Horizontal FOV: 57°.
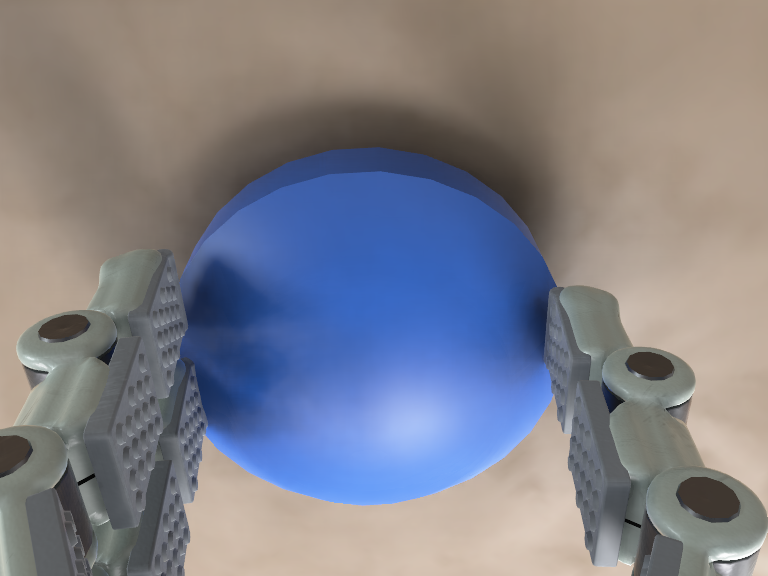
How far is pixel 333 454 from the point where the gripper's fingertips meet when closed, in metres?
0.023

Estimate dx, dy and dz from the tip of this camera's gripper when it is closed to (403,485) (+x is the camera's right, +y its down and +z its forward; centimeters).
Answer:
(0.7, 3.1, 1.1)

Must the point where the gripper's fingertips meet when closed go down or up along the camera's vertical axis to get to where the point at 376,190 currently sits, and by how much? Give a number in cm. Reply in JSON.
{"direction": "up", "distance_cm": 3.2}

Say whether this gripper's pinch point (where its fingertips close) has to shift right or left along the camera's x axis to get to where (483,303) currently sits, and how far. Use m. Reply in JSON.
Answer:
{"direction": "right", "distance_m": 0.023}

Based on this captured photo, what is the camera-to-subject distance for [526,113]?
14.9 centimetres

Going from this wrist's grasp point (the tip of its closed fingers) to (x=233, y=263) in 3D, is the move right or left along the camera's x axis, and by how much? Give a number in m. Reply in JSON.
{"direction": "left", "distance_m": 0.027}

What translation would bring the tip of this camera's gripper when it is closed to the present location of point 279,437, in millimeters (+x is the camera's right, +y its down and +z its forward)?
(-19, 19, 2)

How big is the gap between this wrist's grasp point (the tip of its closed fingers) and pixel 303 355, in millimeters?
15

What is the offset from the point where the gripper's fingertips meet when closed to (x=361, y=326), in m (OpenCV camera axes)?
(-0.001, -0.005, -0.010)

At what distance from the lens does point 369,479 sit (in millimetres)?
153

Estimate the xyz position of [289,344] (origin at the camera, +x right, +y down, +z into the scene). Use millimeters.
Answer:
(-18, 11, 137)

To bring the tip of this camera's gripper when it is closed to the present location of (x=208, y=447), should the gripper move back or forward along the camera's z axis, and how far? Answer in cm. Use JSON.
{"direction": "forward", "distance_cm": 4.6}

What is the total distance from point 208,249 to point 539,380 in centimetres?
7.6

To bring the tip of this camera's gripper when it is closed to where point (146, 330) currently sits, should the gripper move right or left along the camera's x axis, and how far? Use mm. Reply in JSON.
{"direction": "left", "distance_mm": 37}

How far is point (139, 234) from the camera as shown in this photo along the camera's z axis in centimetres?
16.0

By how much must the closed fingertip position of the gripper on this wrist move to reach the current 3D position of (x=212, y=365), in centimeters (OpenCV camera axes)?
(-3.2, 0.3, 0.1)

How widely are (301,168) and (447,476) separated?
74mm

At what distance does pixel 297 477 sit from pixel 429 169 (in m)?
0.072

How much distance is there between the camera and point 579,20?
0.461ft

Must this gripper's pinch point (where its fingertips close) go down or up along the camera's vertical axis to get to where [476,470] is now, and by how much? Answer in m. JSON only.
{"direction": "down", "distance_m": 0.030}
